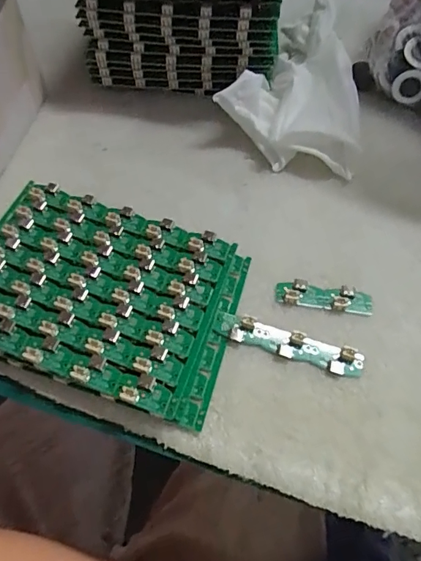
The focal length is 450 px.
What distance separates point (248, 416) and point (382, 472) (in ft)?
0.243

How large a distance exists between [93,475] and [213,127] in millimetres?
397

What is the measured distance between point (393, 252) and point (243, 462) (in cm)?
17.2

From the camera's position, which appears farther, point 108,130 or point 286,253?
point 108,130

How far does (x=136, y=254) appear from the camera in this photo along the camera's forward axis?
284 mm

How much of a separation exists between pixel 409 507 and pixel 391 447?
0.091 ft

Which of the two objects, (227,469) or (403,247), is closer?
(227,469)

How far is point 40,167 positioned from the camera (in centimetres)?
33.7

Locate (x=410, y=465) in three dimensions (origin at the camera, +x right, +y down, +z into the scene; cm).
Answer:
(10.5, 9.6, 25.6)

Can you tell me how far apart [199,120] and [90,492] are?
40.3 centimetres

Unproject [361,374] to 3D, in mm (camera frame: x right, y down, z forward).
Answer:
(87, 54, 274)

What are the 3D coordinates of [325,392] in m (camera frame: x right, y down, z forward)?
(0.065, 0.063, 0.269)

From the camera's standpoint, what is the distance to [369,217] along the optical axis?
0.331m

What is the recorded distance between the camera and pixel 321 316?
29.2 cm

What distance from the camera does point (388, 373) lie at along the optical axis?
0.907ft

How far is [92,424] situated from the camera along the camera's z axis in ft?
0.859

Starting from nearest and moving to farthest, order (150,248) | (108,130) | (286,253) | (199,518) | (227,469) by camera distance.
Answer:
(227,469), (150,248), (286,253), (108,130), (199,518)

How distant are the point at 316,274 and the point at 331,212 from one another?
5.7 cm

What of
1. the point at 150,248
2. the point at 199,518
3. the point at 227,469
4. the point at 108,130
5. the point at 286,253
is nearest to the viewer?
the point at 227,469

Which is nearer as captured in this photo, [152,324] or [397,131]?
[152,324]

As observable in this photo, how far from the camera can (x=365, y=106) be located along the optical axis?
386 mm

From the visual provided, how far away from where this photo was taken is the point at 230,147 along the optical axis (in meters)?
0.359

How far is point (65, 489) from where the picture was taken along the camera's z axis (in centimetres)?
47.5
